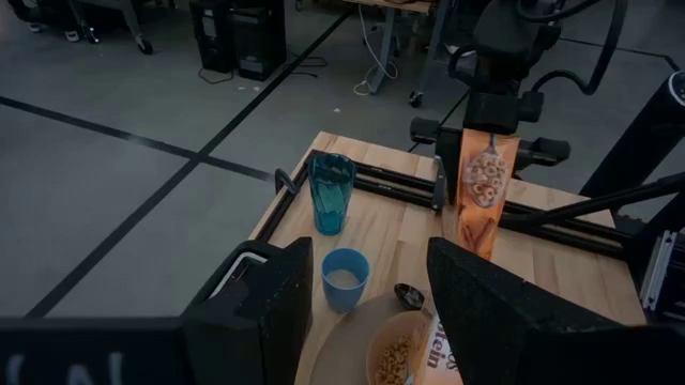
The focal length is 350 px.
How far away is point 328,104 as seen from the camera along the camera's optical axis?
273.3cm

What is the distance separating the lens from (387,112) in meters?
2.704

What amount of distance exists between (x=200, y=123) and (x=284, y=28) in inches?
49.77

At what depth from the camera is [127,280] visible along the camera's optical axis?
1520 millimetres

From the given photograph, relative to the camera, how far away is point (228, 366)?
4.5 cm

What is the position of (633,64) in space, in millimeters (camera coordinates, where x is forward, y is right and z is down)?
(3761, 3161, -1443)

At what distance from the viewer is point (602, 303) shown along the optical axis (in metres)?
0.657

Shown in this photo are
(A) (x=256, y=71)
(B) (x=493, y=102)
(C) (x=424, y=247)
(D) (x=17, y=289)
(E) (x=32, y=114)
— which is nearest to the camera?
(B) (x=493, y=102)

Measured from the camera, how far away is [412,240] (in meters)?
0.737

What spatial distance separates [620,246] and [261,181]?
1.708 meters

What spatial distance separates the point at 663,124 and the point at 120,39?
403.0cm

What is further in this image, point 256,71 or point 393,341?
point 256,71

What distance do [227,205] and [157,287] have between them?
1.785 feet

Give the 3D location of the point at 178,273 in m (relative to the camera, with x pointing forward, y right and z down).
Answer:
(1.566, -0.757, 0.351)

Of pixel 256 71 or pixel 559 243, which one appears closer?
pixel 559 243

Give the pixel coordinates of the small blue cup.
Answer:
[346,279]

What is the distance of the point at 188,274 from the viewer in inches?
61.62

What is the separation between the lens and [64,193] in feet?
6.087
